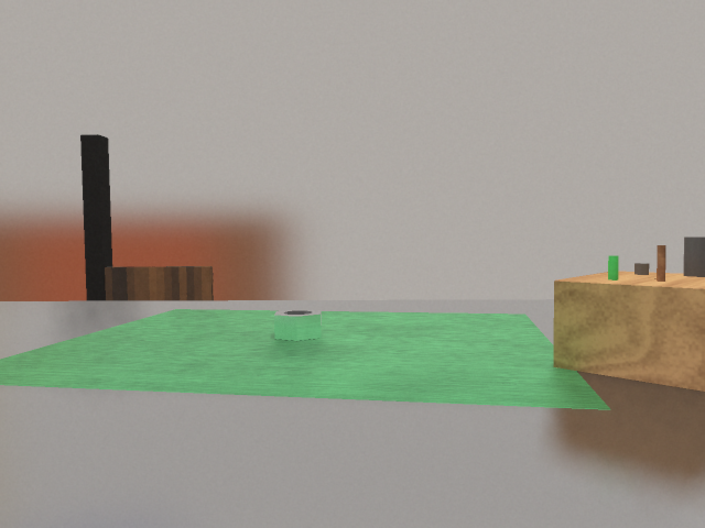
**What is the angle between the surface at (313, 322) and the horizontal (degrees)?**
90

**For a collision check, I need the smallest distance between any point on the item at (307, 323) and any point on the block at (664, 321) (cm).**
18.9

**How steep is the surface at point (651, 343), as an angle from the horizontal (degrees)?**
90

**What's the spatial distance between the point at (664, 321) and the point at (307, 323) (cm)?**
25.9

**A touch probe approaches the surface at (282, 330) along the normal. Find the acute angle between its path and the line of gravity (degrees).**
90

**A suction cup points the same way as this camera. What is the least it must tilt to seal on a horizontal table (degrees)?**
87

